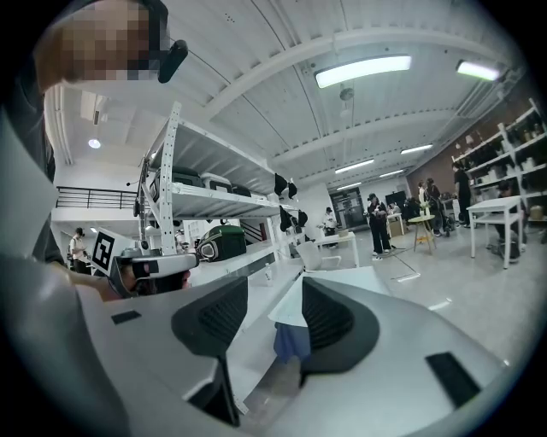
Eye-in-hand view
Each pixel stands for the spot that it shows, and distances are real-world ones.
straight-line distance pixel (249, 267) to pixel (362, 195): 18.4 feet
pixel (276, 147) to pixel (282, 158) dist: 1.1 feet
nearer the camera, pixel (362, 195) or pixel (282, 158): pixel (282, 158)
